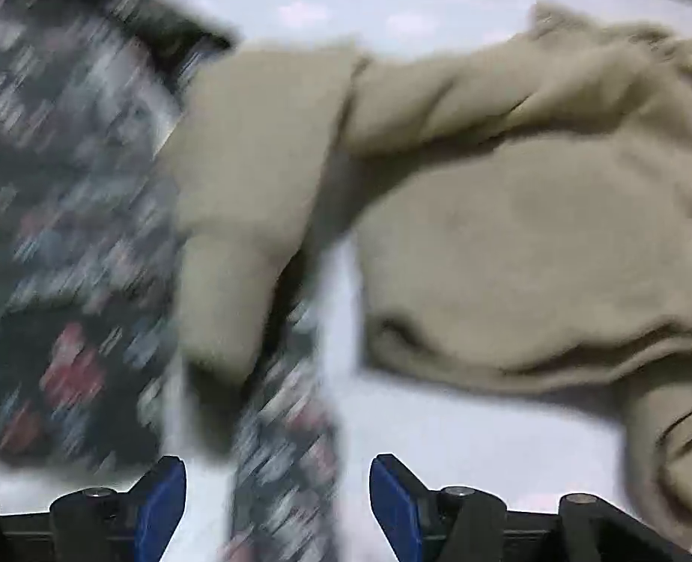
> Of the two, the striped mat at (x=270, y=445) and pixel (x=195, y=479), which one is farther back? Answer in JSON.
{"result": null}
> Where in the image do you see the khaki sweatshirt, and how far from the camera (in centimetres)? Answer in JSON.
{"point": [539, 194], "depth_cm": 45}
